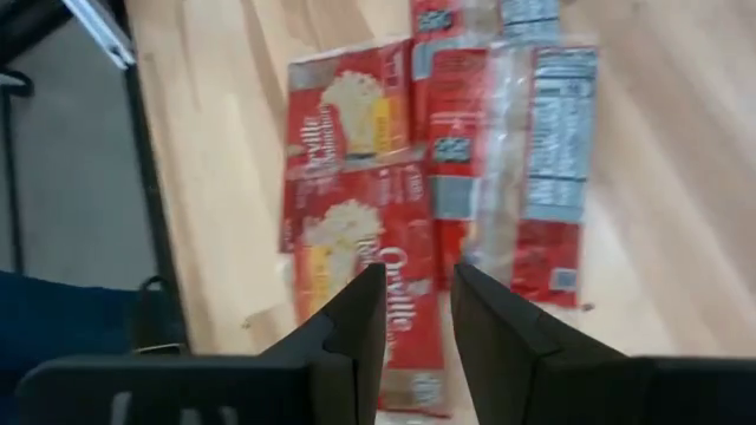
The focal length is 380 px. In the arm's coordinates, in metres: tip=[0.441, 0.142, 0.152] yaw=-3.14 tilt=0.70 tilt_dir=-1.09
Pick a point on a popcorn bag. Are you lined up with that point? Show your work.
Popcorn bag: at (363, 213)
Where the gripper would land, going straight down: (477, 296)
Gap right in the image ≈ -0.077 m
Gap up in the image ≈ 0.059 m
Image right, in the arm's axes = (cos(yaw), sin(yaw)) = (cos(-3.14), sin(-3.14)) = (-1.000, -0.002)
Image up, in the arm's axes = (-sin(yaw), cos(yaw)) = (0.002, -1.000)
Move = gap right × image right + gap up × image up = -0.077 × (-1.000, -0.002) + 0.059 × (0.002, -1.000) = (0.077, -0.059) m
Target = tip + move = (0.441, 0.142) + (0.077, -0.059) = (0.518, 0.083) m
Length of the move = √(0.077² + (-0.059)²) = 0.097 m
Lined up (within 0.02 m)? 0.097 ≥ 0.02, so no
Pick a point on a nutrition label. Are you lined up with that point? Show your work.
Nutrition label: at (565, 69)
Where the gripper would land, going straight down: (477, 296)
Gap right in the image ≈ 0.063 m
Gap up in the image ≈ 0.140 m
Image right, in the arm's axes = (cos(yaw), sin(yaw)) = (cos(-3.14), sin(-3.14)) = (-1.000, -0.002)
Image up, in the arm's axes = (-sin(yaw), cos(yaw)) = (0.002, -1.000)
Move = gap right × image right + gap up × image up = 0.063 × (-1.000, -0.002) + 0.140 × (0.002, -1.000) = (-0.063, -0.140) m
Target = tip + move = (0.441, 0.142) + (-0.063, -0.140) = (0.378, 0.002) m
Length of the move = √((-0.063)² + (-0.140)²) = 0.154 m
Lined up (within 0.02 m)? 0.154 ≥ 0.02, so no
